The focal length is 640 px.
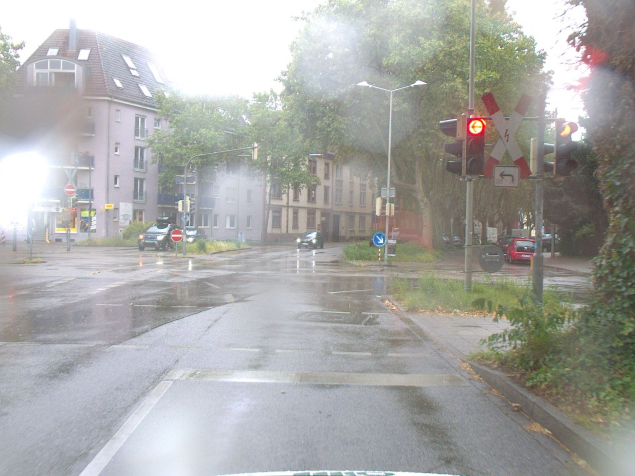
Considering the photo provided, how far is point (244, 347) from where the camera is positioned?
8.05 meters

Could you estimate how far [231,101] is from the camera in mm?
57853

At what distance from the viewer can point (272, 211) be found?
77011 mm

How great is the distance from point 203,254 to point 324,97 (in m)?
11.0

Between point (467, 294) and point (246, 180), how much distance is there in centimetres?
6147

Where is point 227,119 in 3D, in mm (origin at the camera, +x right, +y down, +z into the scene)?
(-7798, -9794, 55261)

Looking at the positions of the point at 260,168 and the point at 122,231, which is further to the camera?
the point at 260,168

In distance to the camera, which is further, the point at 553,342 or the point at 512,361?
the point at 512,361

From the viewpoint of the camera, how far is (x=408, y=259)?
1370 inches

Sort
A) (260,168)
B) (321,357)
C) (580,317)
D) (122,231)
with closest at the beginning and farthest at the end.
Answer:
1. (580,317)
2. (321,357)
3. (122,231)
4. (260,168)

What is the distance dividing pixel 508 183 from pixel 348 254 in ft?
84.8

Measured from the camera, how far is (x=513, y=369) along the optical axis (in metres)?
6.47

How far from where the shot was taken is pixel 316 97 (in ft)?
119

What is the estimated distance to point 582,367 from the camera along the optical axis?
559 centimetres

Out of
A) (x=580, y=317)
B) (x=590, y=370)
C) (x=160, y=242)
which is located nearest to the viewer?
(x=590, y=370)

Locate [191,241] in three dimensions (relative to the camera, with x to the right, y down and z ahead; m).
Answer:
(-7.35, 0.21, 37.40)

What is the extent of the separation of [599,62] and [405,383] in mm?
3479

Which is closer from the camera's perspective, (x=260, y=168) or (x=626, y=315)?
(x=626, y=315)

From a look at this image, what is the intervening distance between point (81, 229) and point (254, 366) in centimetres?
5222

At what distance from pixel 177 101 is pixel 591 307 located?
54.3 metres

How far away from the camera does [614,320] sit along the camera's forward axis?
19.0ft

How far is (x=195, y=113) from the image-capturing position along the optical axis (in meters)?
54.0

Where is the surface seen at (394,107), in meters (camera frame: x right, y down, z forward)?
(4.17, -6.76, 34.83)
